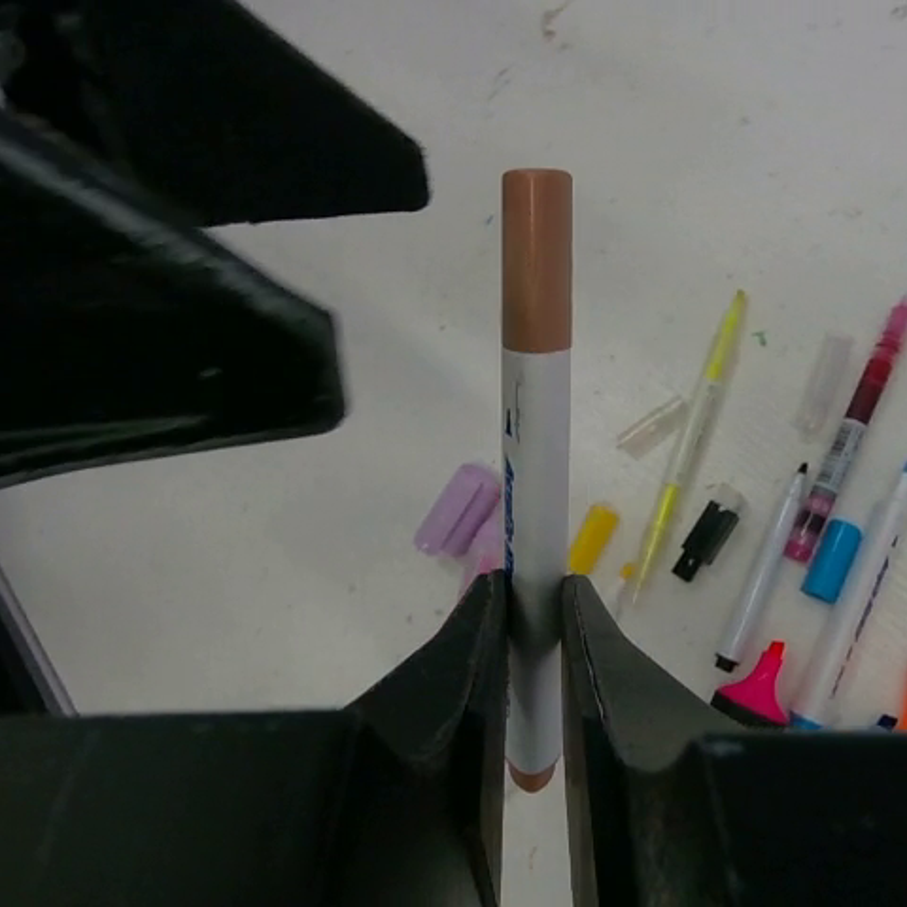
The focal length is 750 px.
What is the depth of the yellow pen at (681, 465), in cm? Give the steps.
Actual size ≈ 14.3 cm
Edges: (633, 600), (744, 292)
Apparent size = √((744 − 633)² + (600 − 292)²) = 327 px
Distance from the camera = focal length × actual size ÷ apparent size = 750 × 14.3 ÷ 327 = 32.8 cm
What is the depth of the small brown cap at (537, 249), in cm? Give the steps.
Actual size ≈ 2.9 cm
Edges: (537, 171), (537, 352)
Apparent size = 352 − 171 = 181 px
Distance from the camera = focal length × actual size ÷ apparent size = 750 × 2.9 ÷ 181 = 12.0 cm
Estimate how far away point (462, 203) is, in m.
0.40
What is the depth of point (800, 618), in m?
0.28
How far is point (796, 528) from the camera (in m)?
0.29
